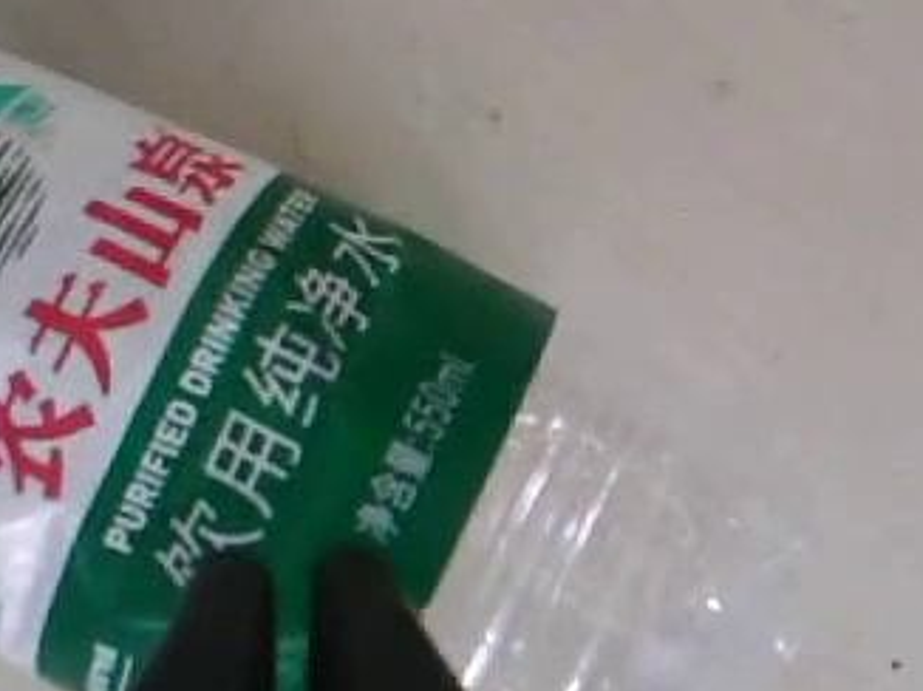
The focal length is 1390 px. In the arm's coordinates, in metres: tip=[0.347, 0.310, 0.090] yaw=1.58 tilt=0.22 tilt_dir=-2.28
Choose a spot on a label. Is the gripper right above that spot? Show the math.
Label: pixel (80, 406)
Going straight down, the gripper lands at: (346, 484)
Offset right in the picture: about -0.032 m
Offset up in the picture: about 0.007 m
Picture right, in the arm's axes = (cos(yaw), sin(yaw)) = (cos(1.58), sin(1.58)) = (-0.009, 1.000)
Picture up, in the arm's axes = (-sin(yaw), cos(yaw)) = (-1.000, -0.009)
Move = offset right * picture right + offset up * picture up = -0.032 * (-0.009, 1.000) + 0.007 * (-1.000, -0.009) = (-0.007, -0.032) m
Goal = tip + move = (0.347, 0.310) + (-0.007, -0.032) = (0.340, 0.278) m
Length of the move = sqrt((-0.007)^2 + (-0.032)^2) = 0.033 m
Lined up (within 0.02 m)? 0.033 >= 0.02, so no
